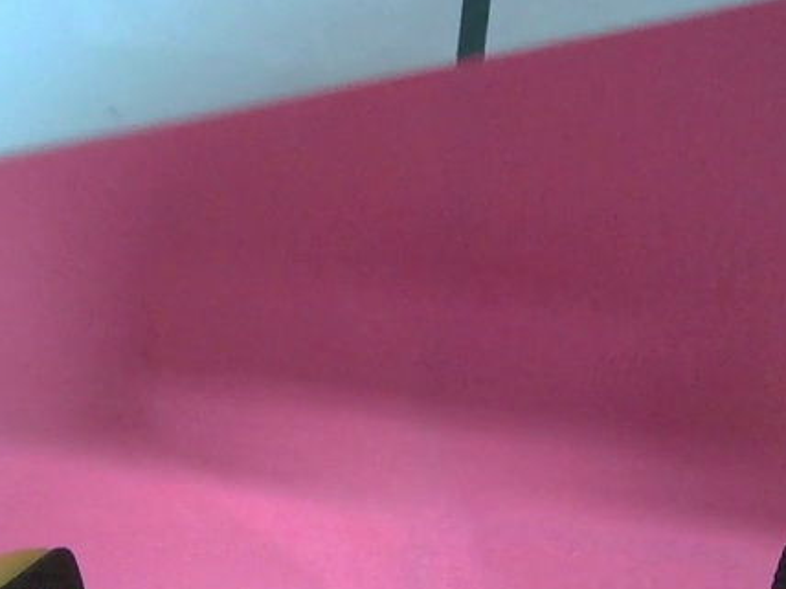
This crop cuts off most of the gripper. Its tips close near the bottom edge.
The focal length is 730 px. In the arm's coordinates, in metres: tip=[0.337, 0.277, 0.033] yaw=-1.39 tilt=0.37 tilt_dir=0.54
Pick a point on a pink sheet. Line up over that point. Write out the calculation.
Pink sheet: at (425, 400)
Where the gripper would land: (445, 514)
Offset right in the image ≈ -0.003 m
Offset up in the image ≈ 0.019 m
Image right, in the arm's axes = (cos(yaw), sin(yaw)) = (cos(-1.39), sin(-1.39)) = (0.180, -0.984)
Image up, in the arm's axes = (-sin(yaw), cos(yaw)) = (0.984, 0.180)
Move = offset right * image right + offset up * image up = -0.003 * (0.180, -0.984) + 0.019 * (0.984, 0.180) = (0.018, 0.006) m
Target = tip + move = (0.337, 0.277) + (0.018, 0.006) = (0.355, 0.283) m
Distance to move = sqrt(0.018^2 + 0.006^2) = 0.019 m
Already lined up (within 0.02 m)? 0.019 < 0.02, so yes
